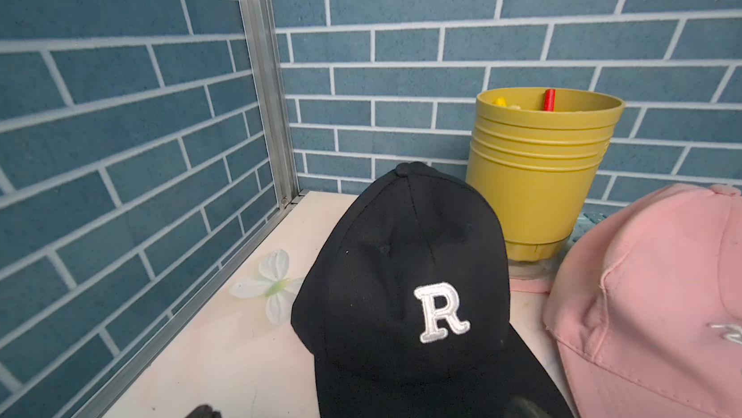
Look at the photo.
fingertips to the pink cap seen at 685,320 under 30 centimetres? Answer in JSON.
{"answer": true}
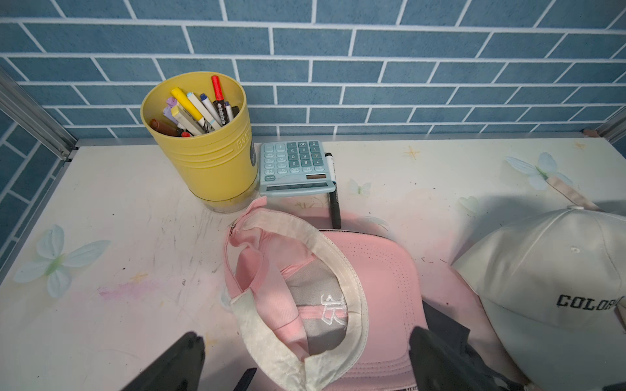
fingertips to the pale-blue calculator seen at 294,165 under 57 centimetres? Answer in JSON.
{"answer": true}
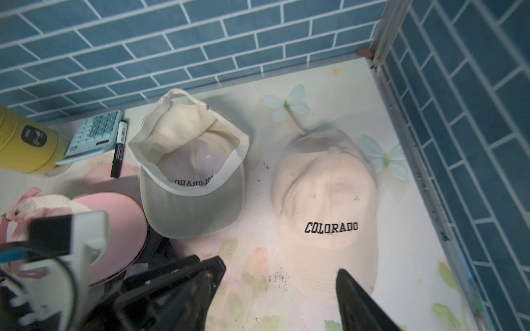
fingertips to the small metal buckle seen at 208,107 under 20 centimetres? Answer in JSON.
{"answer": false}
